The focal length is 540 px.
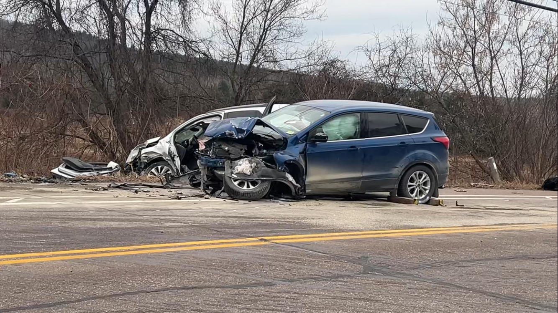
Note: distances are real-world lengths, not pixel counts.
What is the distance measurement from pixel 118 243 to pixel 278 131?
167 inches

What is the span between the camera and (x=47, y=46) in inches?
670

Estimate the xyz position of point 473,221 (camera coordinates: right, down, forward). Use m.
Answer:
(3.03, 1.02, 8.39)

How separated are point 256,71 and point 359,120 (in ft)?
48.3

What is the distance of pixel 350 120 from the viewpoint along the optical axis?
983 centimetres

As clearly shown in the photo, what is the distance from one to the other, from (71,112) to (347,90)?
10562mm

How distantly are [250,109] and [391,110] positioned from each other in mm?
3320

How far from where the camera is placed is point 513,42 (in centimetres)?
2148

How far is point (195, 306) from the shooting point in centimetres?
420

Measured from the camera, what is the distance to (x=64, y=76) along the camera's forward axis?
639 inches

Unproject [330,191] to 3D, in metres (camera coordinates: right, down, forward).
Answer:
(0.92, 0.62, 9.61)

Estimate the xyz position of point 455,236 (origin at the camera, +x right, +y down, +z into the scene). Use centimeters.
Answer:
(235, 106, 713)

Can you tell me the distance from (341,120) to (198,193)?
298 centimetres

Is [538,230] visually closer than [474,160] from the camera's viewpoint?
Yes

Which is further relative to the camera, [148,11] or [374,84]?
[374,84]

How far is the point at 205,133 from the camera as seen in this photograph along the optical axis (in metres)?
9.87

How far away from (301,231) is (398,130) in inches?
159

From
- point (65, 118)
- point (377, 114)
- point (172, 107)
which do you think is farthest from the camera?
point (172, 107)

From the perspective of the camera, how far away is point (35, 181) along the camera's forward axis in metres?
11.5

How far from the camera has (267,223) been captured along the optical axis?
7422mm

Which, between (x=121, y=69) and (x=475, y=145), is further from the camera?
(x=475, y=145)

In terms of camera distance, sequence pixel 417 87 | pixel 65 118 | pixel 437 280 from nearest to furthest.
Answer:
pixel 437 280 → pixel 65 118 → pixel 417 87

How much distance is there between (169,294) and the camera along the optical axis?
442cm
